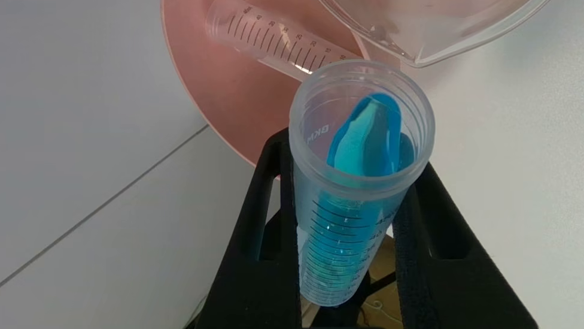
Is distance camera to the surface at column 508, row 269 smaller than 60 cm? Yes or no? Yes.
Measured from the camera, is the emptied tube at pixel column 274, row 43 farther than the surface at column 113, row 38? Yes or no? No.
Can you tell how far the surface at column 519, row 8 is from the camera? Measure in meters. ~0.091 m.
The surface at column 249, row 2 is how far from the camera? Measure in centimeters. ~23.7 cm.
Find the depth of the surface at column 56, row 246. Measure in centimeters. ~35.1 cm.
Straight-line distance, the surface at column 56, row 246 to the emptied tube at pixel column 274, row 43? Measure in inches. ~10.8 in.
